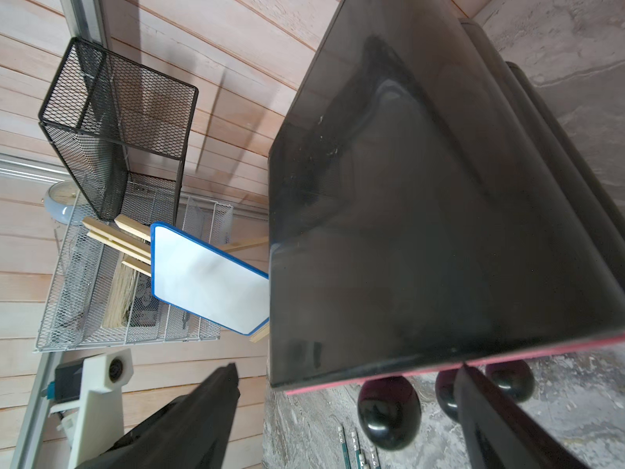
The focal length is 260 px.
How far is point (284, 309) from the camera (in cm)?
17.4
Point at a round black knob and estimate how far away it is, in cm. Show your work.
Position in the image: (388, 397)
Edge pixels: (359, 419), (420, 409)
Size in pixels = sqrt((420 - 359)**2 + (419 - 409)**2) = 62 px
Actual size ~ 3.0 cm
Distance from the camera = focal length * actual size / size in pixels = 260 * 3.0 / 62 = 12.6 cm
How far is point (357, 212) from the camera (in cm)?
13.3
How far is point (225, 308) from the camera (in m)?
0.483
